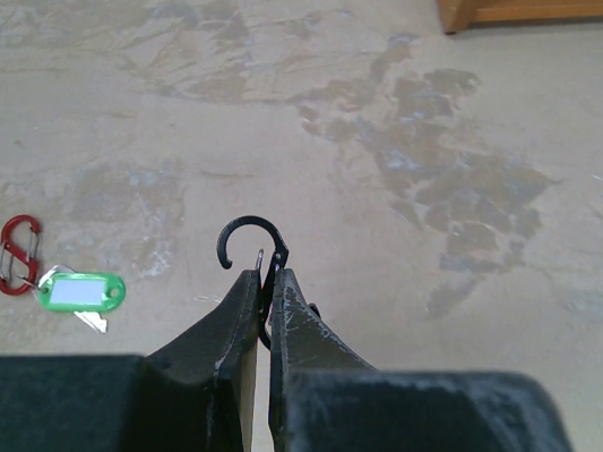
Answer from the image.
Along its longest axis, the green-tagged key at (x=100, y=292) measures 50 millimetres.
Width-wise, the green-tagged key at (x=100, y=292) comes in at 22 millimetres.
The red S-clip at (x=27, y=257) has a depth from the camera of 257 millimetres.
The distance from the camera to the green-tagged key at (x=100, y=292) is 251 millimetres.
